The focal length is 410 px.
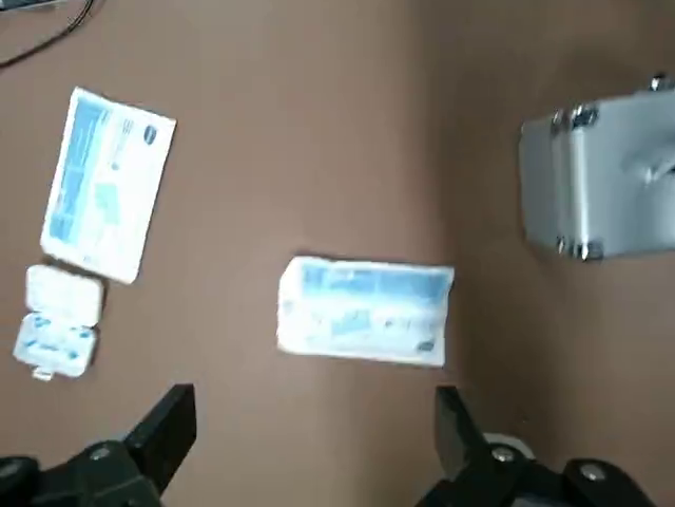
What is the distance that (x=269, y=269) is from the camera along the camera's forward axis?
59.7cm

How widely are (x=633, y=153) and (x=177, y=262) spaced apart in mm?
575

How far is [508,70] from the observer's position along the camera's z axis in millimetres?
534

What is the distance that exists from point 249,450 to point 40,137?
1.843 feet

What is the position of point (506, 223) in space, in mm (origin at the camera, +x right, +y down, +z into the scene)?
(233, -50, 567)

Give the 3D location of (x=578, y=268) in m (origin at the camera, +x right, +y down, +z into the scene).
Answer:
(0.337, 0.013, 0.572)

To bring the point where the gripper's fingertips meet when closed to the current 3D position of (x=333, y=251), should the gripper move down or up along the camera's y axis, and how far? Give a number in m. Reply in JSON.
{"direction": "up", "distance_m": 0.061}

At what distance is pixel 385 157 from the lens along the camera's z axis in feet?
1.842

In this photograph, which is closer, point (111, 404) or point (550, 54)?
point (550, 54)

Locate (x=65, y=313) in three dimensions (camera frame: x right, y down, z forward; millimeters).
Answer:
(-413, 81, 613)

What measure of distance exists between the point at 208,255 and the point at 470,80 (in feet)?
1.431

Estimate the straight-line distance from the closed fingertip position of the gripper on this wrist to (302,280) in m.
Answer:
0.431

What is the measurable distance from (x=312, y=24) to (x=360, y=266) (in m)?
0.329

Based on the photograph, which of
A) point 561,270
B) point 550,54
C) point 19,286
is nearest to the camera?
point 550,54

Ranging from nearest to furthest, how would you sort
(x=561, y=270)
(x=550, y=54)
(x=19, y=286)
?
(x=550, y=54)
(x=561, y=270)
(x=19, y=286)

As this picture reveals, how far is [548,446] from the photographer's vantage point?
61.9cm

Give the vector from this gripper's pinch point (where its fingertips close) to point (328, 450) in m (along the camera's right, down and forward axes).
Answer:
(-0.009, 0.249, 0.484)

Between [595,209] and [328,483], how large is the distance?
0.547m

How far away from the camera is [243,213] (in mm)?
586

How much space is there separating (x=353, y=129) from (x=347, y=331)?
28.3 centimetres

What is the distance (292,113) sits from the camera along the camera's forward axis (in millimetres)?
558

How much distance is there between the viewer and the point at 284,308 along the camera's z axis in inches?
23.52

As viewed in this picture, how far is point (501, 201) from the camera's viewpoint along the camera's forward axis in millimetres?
563

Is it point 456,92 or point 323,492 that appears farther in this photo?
point 323,492

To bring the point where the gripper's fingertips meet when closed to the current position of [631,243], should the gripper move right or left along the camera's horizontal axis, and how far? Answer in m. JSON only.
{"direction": "right", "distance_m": 0.303}

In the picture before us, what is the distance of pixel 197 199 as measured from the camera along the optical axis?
23.06 inches

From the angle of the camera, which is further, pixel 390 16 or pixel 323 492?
pixel 323 492
